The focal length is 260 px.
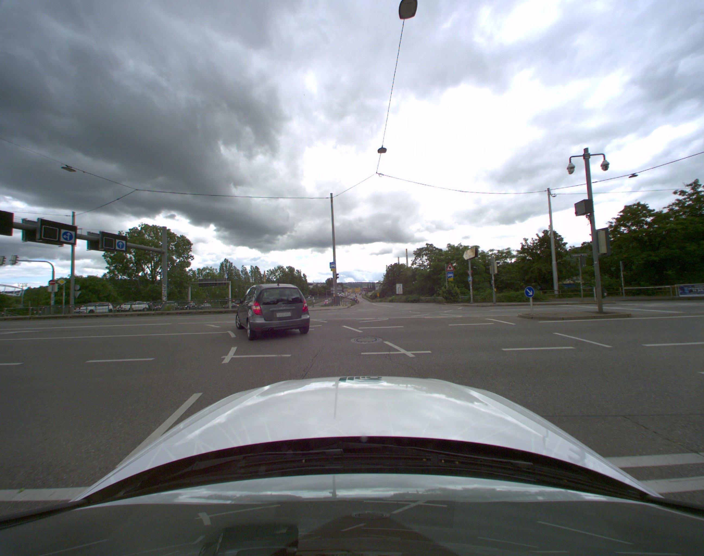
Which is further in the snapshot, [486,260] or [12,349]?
[486,260]

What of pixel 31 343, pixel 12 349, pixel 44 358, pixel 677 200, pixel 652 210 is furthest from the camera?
pixel 677 200

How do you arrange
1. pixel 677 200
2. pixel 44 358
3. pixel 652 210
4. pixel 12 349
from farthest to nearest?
pixel 677 200, pixel 652 210, pixel 12 349, pixel 44 358

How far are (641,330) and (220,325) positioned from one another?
1383cm

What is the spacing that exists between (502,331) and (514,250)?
119 ft

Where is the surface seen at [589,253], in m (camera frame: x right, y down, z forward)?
(26.91, -2.62, 30.45)

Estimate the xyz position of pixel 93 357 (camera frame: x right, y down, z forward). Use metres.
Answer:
(-6.09, 1.85, 6.08)

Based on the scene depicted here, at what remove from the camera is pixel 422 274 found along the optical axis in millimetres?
41036

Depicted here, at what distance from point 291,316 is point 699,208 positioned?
123ft

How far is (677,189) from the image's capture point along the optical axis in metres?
25.6

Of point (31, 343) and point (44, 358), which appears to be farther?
point (31, 343)

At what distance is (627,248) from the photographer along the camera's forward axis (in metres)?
26.8

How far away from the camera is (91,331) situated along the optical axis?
35.8ft

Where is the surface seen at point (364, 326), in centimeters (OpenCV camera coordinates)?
(26, 169, 906)

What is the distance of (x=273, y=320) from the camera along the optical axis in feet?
23.0

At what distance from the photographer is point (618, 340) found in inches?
237

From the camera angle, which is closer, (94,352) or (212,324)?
(94,352)

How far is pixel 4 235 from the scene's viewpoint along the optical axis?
13406 millimetres

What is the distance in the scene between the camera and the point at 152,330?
10207 mm

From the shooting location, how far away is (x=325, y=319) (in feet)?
39.0

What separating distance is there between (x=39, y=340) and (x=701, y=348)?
1814 centimetres

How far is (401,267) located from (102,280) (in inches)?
2638

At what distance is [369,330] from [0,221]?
19.6m
